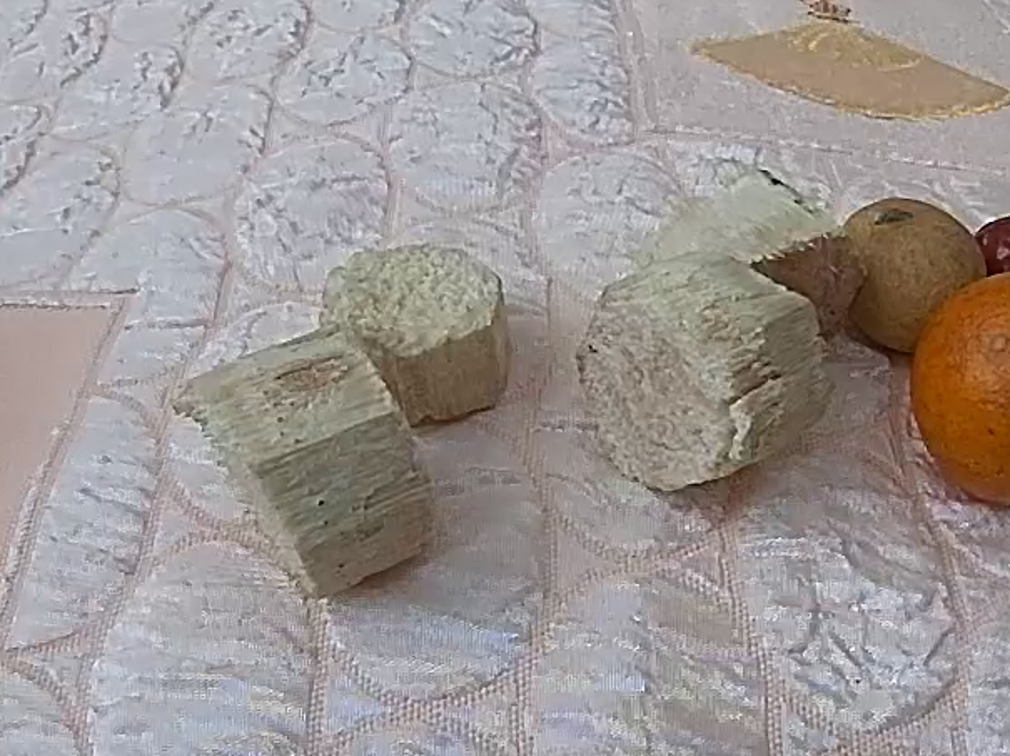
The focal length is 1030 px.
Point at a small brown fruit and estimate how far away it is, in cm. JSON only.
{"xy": [917, 249], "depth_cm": 14.3}
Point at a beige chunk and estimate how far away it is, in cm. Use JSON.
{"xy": [304, 429], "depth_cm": 11.2}
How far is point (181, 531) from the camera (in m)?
0.138
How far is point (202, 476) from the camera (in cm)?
14.4
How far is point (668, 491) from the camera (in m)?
0.141
